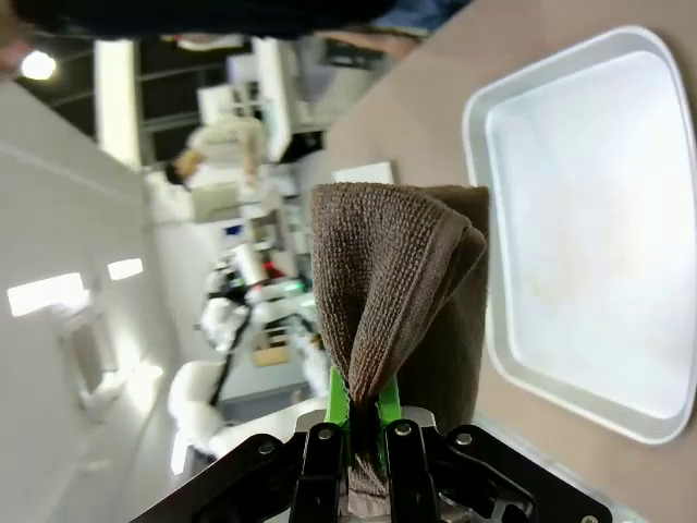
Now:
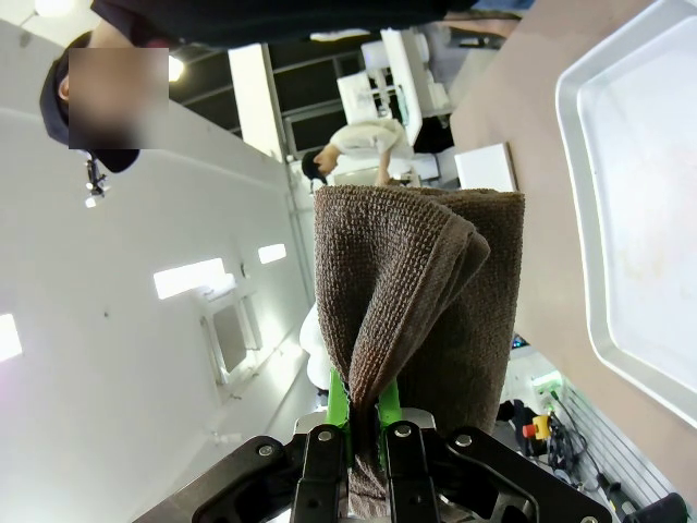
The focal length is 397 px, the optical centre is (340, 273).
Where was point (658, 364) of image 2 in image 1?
[570, 379]
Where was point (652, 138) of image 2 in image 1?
[573, 163]
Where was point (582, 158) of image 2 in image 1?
[487, 179]
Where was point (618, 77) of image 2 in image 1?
[539, 101]
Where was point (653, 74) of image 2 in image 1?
[583, 101]
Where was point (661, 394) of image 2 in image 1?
[582, 409]
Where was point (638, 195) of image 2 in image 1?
[550, 217]
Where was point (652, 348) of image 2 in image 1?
[563, 364]
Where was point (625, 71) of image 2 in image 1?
[549, 95]
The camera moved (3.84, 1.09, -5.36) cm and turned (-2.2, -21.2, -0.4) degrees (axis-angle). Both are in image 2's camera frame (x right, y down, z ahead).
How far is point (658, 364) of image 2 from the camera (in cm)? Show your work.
Same point in image 1: (570, 379)
Lens distortion: too large to triangulate
Depth ~ 32.6 cm
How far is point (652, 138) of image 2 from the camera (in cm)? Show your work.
Same point in image 1: (573, 163)
Lens distortion: too large to triangulate
Depth ~ 28.1 cm
